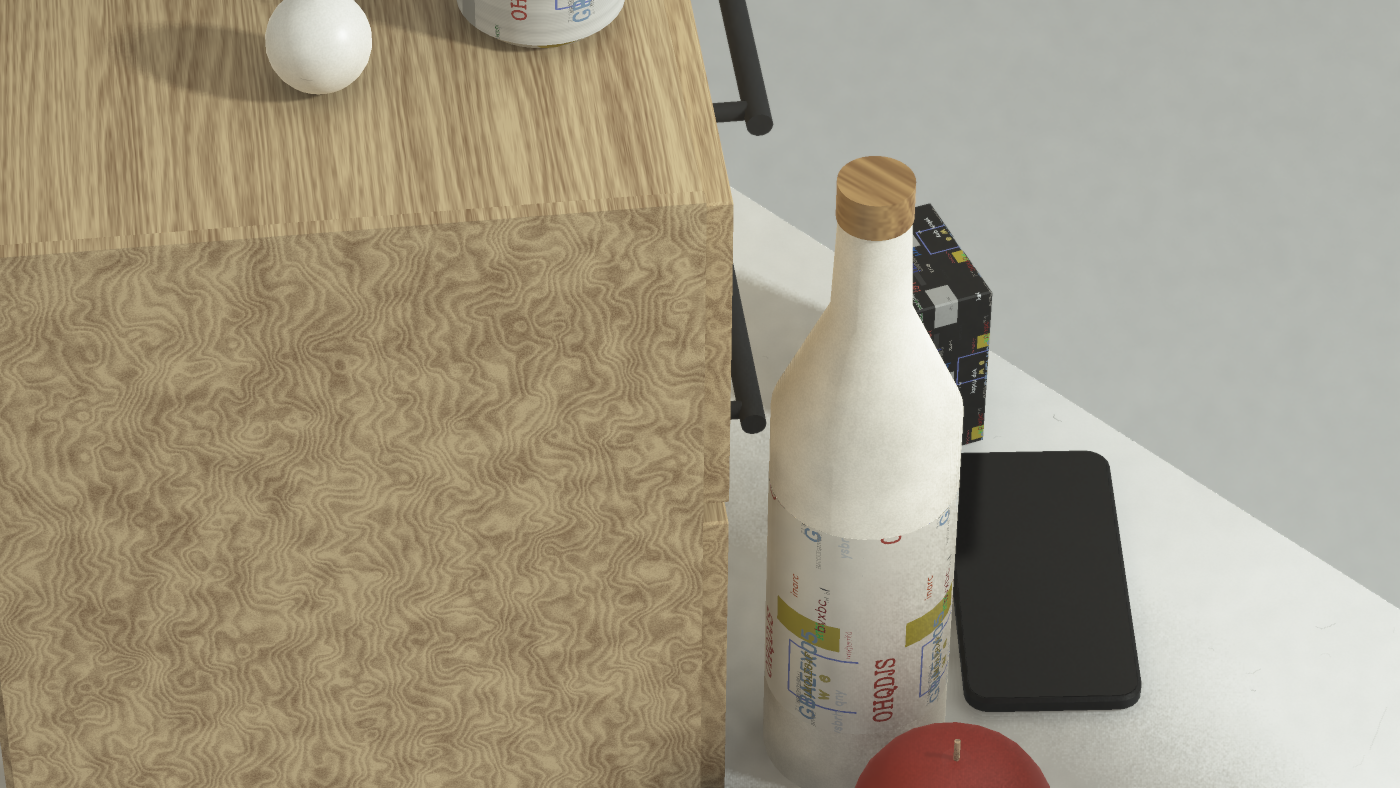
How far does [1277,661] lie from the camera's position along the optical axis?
201.8 centimetres

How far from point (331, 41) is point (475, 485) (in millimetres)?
182

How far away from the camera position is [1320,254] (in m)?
3.24

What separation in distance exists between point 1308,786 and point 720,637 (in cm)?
26.4

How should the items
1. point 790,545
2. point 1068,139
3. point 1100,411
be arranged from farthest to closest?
1. point 1068,139
2. point 1100,411
3. point 790,545

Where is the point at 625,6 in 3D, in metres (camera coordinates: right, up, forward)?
(-0.029, 0.149, 1.811)

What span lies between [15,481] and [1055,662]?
1.565 feet

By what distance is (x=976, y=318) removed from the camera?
2.07 meters

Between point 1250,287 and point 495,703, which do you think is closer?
point 495,703

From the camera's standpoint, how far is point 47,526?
178.7cm

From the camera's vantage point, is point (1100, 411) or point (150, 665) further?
point (1100, 411)

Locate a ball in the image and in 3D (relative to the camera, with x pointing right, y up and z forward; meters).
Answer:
(318, 44), at (-0.141, 0.129, 1.741)

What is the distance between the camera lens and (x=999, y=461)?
2098 millimetres

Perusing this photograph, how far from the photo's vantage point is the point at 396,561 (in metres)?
1.82

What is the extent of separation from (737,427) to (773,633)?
0.718ft

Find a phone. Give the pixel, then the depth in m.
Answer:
[1042, 585], 2.039 m

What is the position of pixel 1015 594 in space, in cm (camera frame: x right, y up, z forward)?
(13.6, -8.6, 203.5)

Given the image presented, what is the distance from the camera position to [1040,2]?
3446mm

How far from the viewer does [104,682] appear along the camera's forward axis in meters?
1.85
